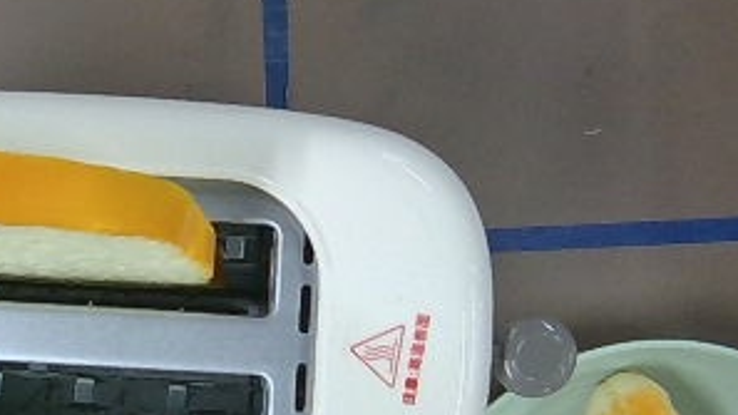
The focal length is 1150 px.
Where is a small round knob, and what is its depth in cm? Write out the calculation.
Location: (540, 356)
Edges: (536, 319), (536, 396)
Apparent size = 396 - 319 = 77 px
Actual size ≈ 2.3 cm
Distance = focal length · actual size / apparent size = 1150 · 2.3 / 77 = 34.4 cm
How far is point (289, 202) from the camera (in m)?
0.312
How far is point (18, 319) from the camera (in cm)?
32.0
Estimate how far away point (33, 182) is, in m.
0.237
